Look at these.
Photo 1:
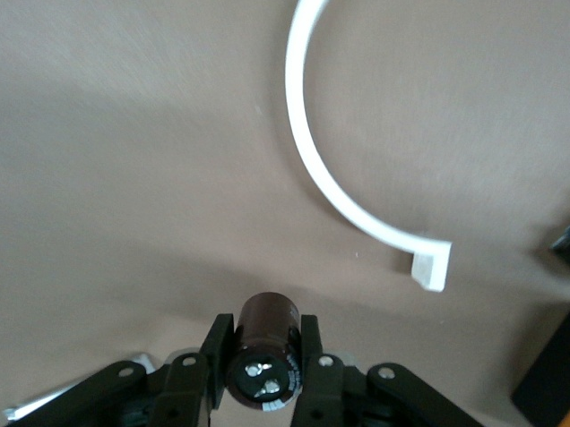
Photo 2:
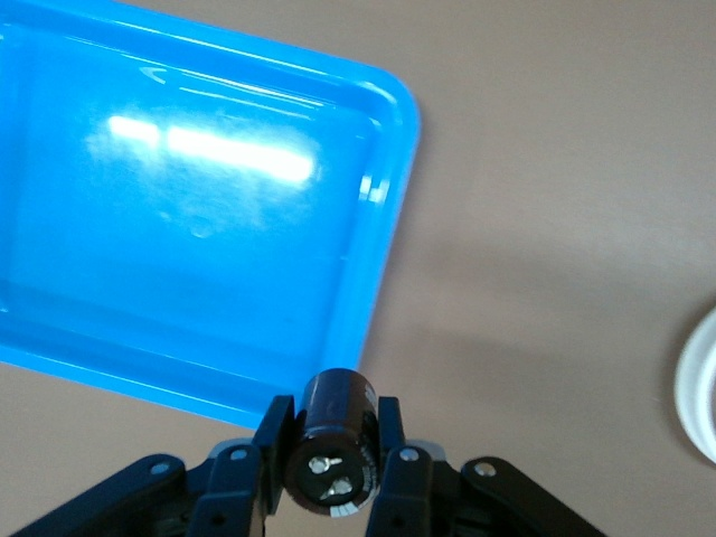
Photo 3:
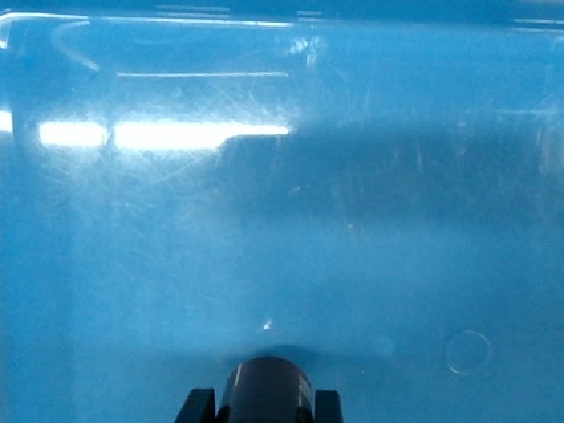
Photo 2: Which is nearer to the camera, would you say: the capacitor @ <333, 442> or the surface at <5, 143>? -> the capacitor @ <333, 442>
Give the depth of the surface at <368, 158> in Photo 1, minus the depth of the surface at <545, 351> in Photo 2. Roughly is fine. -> -15 centimetres
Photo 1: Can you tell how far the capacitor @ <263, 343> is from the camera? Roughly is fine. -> about 13 centimetres
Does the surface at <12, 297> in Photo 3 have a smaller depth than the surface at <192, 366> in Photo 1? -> no
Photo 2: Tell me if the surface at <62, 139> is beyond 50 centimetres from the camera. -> no
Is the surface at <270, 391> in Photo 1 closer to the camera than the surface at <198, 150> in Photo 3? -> yes
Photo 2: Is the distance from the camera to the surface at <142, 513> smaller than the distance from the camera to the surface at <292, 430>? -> yes
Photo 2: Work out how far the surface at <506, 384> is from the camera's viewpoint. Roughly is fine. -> about 34 centimetres
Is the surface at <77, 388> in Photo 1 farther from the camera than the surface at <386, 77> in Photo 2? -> no
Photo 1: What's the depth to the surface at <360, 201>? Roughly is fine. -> about 19 centimetres
